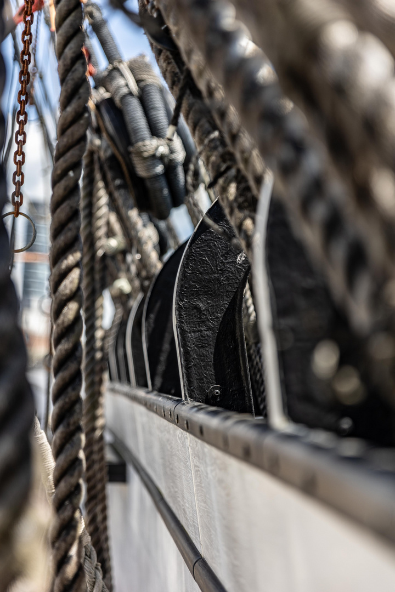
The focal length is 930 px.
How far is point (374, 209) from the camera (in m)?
1.018
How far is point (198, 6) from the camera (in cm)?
113.1
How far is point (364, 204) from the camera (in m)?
1.023
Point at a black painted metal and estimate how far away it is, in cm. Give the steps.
Position in the image: (213, 317)
Edge pixels: (211, 205), (218, 406)
Apparent size = √((218 - 211)² + (406 - 205)²) = 201 px
True size ≈ 35.0 cm
Distance from the camera = focal length × true size / apparent size = 930 × 35.0 / 201 = 161.9 cm
